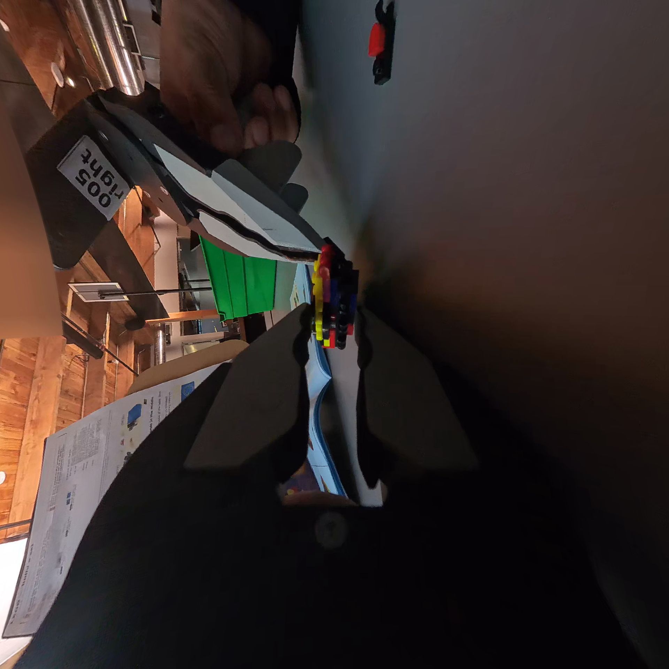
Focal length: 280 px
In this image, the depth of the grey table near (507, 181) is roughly 0.07 meters.
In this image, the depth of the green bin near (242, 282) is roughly 0.46 meters.
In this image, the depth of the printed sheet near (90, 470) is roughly 0.44 meters.
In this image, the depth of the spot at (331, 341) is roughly 0.15 meters.
